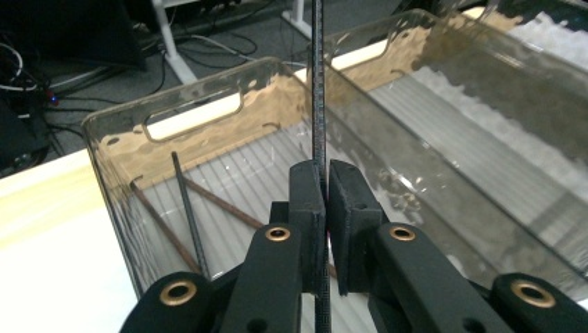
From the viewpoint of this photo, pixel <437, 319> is 5 cm away.
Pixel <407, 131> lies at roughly 21 cm from the camera.
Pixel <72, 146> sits 119 cm from the camera.
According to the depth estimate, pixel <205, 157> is 28 cm from the camera.
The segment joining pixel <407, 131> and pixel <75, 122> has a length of 146 cm.
